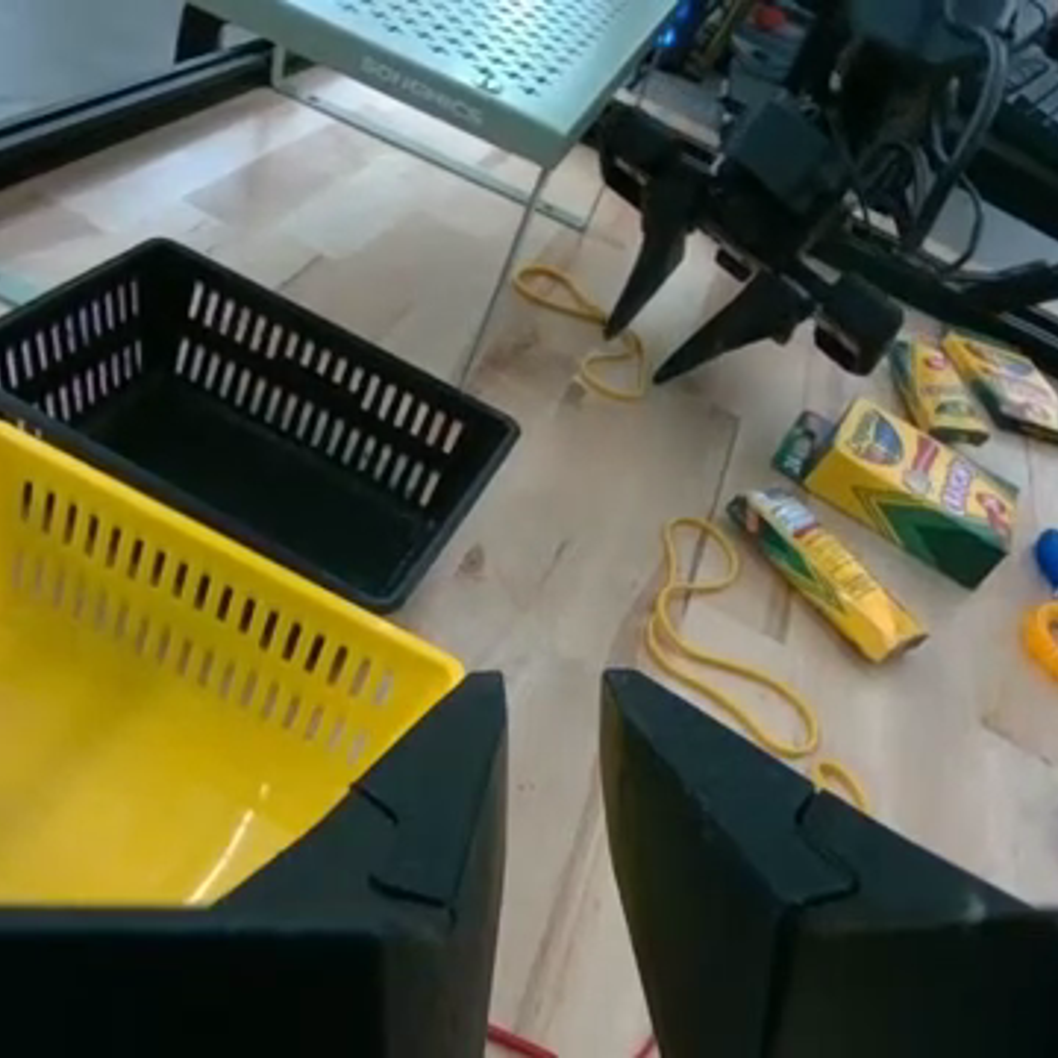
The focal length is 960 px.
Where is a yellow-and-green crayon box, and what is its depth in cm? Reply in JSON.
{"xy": [871, 465], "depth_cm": 46.3}
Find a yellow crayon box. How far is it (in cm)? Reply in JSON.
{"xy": [806, 553], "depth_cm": 40.7}
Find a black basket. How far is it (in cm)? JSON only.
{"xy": [166, 368], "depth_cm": 36.2}
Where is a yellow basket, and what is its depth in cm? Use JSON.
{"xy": [10, 695], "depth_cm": 26.0}
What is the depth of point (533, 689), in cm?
32.6
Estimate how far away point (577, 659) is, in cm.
34.3
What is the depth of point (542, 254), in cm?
57.2
